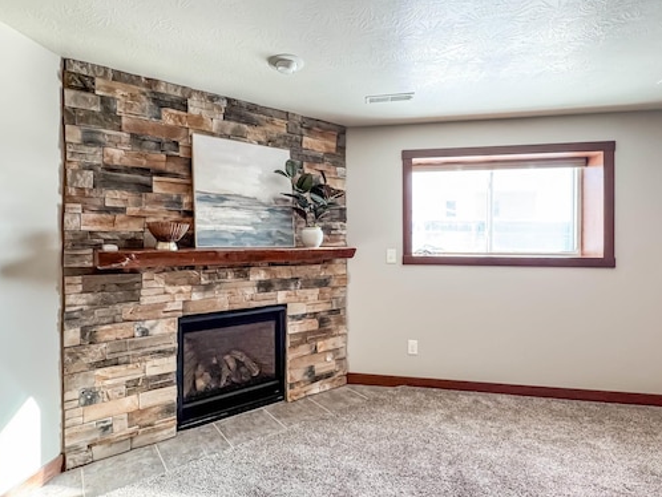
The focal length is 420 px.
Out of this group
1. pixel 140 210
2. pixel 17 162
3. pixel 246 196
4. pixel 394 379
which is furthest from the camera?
pixel 394 379

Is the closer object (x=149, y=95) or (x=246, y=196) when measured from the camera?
(x=149, y=95)

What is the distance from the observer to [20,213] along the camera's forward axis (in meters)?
2.00

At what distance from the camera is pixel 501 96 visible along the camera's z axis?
3053 mm

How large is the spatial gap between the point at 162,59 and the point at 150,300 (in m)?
1.44

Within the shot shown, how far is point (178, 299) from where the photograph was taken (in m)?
2.73

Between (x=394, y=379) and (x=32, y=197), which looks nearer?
(x=32, y=197)

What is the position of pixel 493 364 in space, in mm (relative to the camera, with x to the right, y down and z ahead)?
(1361, 980, 3700)

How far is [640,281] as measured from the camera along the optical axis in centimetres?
352

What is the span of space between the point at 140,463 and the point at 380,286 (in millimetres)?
2282

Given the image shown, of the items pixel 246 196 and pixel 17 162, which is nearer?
pixel 17 162

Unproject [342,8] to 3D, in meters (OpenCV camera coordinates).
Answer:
(0.04, -1.03, 1.80)

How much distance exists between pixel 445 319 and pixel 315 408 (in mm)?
1355

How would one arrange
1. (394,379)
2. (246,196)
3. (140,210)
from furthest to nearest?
(394,379) → (246,196) → (140,210)

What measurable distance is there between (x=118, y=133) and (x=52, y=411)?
5.30ft

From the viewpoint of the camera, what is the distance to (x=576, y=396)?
11.8 feet

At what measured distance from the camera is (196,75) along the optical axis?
8.29 feet

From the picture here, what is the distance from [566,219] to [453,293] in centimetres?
115

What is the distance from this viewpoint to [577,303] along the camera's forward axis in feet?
11.8

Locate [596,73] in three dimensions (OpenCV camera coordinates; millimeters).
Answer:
(1581, -1052, 2652)

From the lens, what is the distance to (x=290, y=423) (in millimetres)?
2965

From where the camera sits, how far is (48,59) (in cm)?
214

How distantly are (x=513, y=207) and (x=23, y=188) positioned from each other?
3608mm
